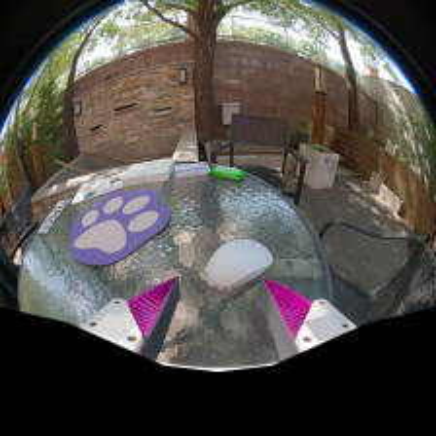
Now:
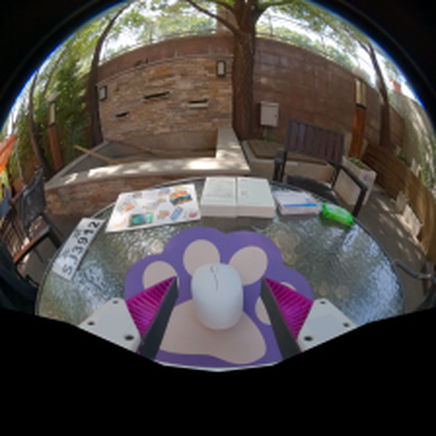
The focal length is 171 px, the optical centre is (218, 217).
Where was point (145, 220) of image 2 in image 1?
[92, 194]
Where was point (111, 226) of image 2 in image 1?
[73, 202]
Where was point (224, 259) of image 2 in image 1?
[124, 204]
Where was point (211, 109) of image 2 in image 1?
[175, 116]
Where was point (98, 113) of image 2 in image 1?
[74, 128]
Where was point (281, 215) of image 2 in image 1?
[175, 178]
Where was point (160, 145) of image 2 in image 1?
[131, 153]
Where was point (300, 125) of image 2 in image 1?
[243, 118]
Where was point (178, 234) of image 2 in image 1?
[105, 197]
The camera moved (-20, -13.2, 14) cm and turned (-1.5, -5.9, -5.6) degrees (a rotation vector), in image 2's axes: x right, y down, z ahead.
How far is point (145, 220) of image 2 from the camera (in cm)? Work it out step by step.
Same point in image 1: (92, 194)
Lens distortion: too large to triangulate
Estimated depth ≈ 33.7 cm
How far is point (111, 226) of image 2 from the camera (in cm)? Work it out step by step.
Same point in image 1: (73, 202)
Lens distortion: too large to triangulate
Estimated depth ≈ 32.2 cm
